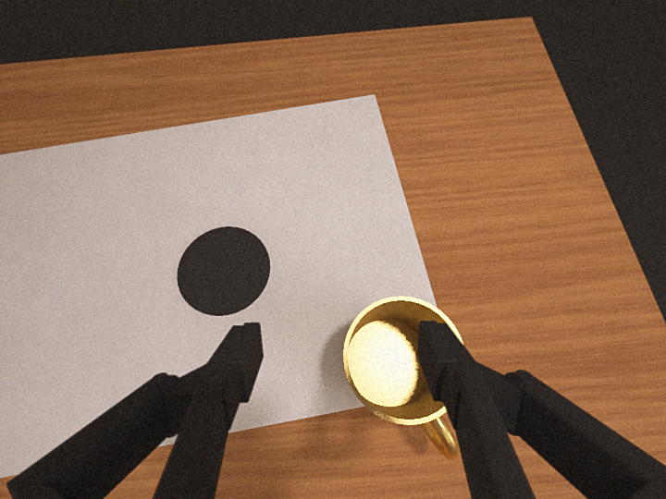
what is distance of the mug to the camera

31.4 centimetres

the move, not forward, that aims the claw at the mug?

right 5.6 centimetres, then down 13.0 centimetres

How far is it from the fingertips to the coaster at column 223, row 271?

25.0 centimetres

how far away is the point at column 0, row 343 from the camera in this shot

33.6 centimetres

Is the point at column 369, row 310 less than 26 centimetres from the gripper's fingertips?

yes

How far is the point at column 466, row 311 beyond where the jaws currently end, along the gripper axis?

18.5 centimetres

